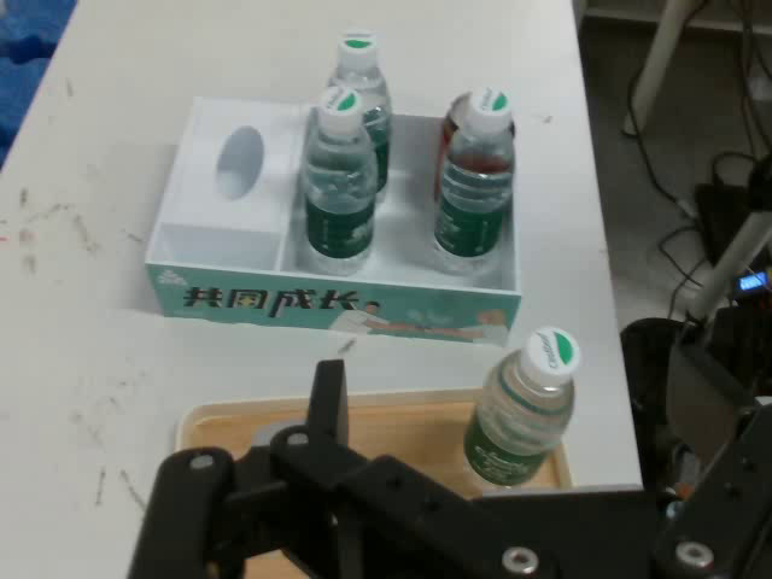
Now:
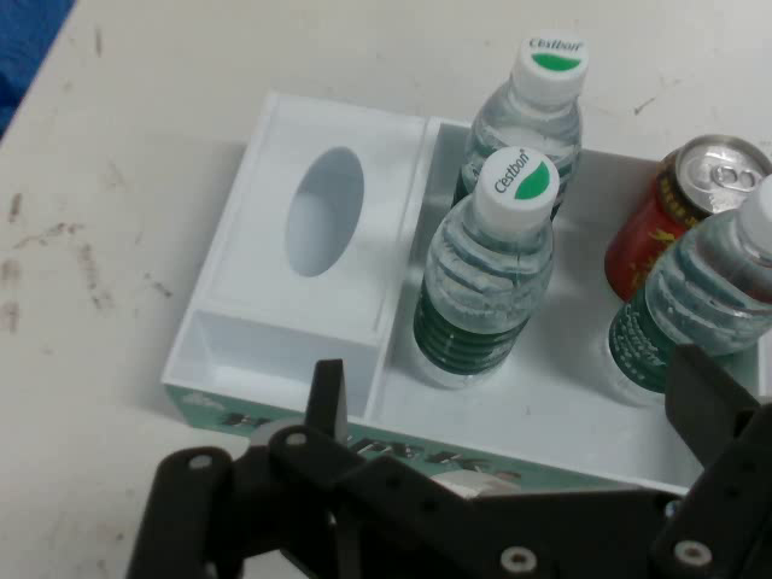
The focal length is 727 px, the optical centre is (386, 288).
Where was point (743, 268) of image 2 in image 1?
[475, 150]
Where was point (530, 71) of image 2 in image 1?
[345, 51]
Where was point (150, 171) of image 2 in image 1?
[117, 167]
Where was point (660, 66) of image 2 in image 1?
[467, 75]
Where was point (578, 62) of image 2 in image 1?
[370, 43]
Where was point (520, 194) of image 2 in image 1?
[340, 107]
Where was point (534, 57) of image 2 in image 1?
[346, 42]
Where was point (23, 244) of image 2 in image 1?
[32, 219]
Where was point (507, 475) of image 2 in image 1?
[372, 307]
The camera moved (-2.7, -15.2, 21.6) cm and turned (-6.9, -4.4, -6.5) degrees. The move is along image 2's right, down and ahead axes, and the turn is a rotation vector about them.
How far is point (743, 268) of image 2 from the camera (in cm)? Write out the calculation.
Match in image 1: (475, 150)
Lens distortion: small
With the camera's turn undone = (475, 150) rotated by (6.9, 4.4, 6.5) degrees = (557, 69)
Shift in y = 69 - 268 = -199 px
Pixels from centre = 69 - 288 = -219 px
Depth = (focal length * move down - pixels from centre * move ahead) / shift = (727 * (-15.2) - (-219) * 21.6) / (-199) = (-11050.4 - (-4730.4)) / (-199) = -6320 / (-199) = 31.8 cm
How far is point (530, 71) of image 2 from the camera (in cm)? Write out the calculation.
Match in image 1: (345, 51)
Lens distortion: small
With the camera's turn undone = (345, 51) rotated by (6.9, 4.4, 6.5) degrees = (434, -50)
Shift in y = -50 - 71 = -121 px
Pixels from centre = -50 - 288 = -338 px
Depth = (focal length * move down - pixels from centre * move ahead) / shift = (727 * (-15.2) - (-338) * 21.6) / (-121) = (-11050.4 - (-7300.8)) / (-121) = -3749.6 / (-121) = 31.0 cm
